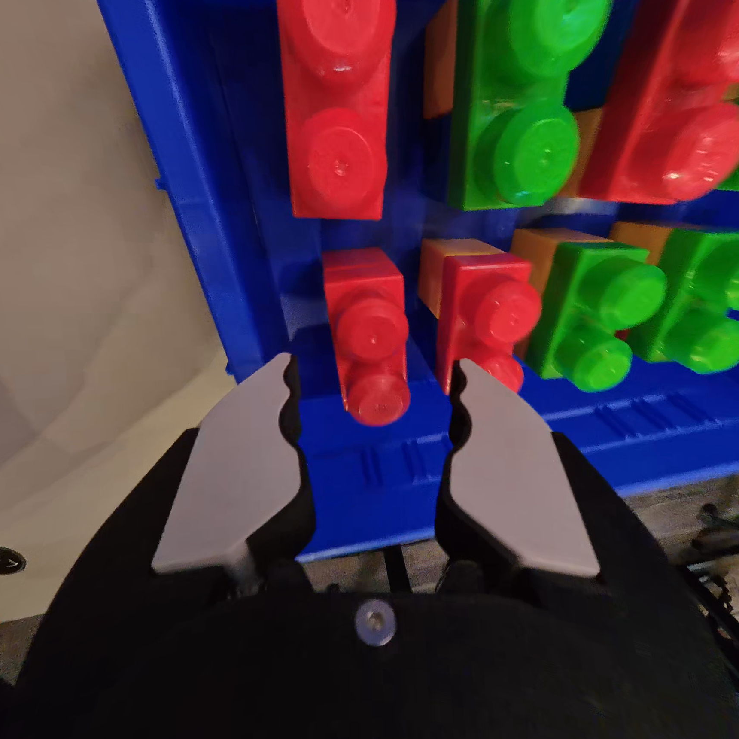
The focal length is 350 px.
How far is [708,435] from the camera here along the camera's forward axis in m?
0.179

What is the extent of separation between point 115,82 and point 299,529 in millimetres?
184

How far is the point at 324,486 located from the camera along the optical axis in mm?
173

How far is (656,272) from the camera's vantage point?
0.427 ft

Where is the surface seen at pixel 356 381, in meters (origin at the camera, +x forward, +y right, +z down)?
(0.140, -0.005, 0.006)

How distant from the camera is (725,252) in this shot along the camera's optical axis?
0.146m

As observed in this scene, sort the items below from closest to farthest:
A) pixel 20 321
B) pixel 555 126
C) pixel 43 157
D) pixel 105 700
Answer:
pixel 105 700, pixel 555 126, pixel 43 157, pixel 20 321

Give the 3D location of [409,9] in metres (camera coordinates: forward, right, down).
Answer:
(0.142, 0.016, -0.142)

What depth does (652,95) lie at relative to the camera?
0.383ft

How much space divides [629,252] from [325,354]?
0.156 metres

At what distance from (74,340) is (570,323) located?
25.4 cm

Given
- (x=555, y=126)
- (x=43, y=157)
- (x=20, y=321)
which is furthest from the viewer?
(x=20, y=321)

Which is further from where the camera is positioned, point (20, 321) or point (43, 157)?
point (20, 321)

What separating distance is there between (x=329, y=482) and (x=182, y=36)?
0.582ft

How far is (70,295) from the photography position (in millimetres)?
178

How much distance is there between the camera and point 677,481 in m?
0.163

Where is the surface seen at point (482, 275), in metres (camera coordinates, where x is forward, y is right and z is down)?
(0.141, 0.046, -0.037)

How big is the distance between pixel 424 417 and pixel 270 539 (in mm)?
147

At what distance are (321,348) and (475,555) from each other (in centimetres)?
15.6

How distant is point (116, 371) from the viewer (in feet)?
0.659

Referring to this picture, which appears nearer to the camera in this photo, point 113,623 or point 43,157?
point 113,623

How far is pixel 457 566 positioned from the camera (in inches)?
2.35

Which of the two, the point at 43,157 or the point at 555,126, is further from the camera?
the point at 43,157
